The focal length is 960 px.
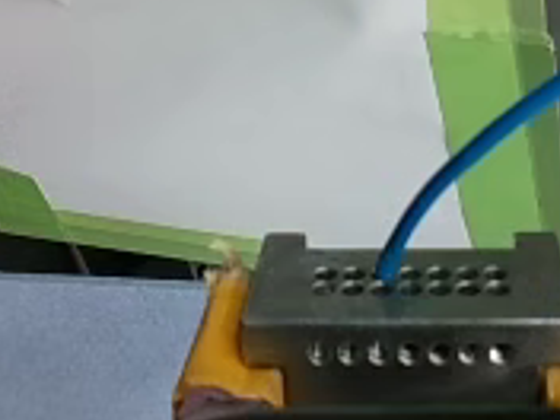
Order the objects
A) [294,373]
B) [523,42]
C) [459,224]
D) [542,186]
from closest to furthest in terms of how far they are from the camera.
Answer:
[294,373] → [523,42] → [542,186] → [459,224]

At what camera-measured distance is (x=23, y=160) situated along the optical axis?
0.507 metres

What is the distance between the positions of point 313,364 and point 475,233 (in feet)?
0.878

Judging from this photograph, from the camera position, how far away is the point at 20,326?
0.547 m

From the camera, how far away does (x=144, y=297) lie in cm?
50.4

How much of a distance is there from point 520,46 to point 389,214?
0.115 metres

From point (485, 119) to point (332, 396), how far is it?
0.226 metres

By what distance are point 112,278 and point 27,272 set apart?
0.207ft

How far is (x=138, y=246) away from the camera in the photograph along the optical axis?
51.4cm

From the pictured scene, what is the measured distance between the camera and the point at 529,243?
0.131 m

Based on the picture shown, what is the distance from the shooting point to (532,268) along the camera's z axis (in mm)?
125

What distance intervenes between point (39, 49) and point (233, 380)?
13.93 inches

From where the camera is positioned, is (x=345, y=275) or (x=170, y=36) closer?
(x=345, y=275)

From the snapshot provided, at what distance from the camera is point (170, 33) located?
38.6 cm

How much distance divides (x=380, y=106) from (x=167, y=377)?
0.236 metres

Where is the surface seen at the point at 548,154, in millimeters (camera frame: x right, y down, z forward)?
(95, -20, 331)

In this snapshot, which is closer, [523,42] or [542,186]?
[523,42]

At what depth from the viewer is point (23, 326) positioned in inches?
21.50

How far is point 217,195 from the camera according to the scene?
1.467 feet

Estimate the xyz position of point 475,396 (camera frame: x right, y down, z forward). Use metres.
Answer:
(0.025, 0.023, 0.119)

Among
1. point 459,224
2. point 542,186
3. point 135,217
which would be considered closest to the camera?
point 542,186

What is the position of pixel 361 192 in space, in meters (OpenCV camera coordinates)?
(0.033, -0.007, 0.395)
